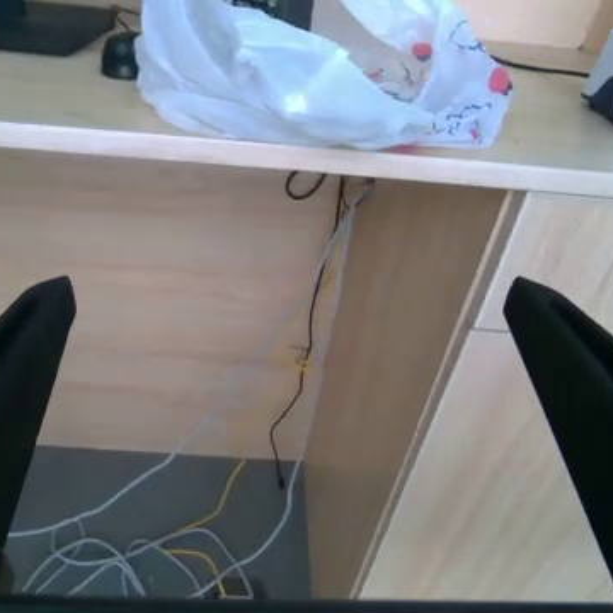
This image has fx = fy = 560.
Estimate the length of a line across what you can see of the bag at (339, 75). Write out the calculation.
Actual size: about 30.0 cm
Edges: (138, 75), (508, 75)
Size in pixels = 508 - 138 = 370 px
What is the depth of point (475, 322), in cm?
48.7
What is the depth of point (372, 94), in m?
0.305
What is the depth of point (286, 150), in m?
0.384
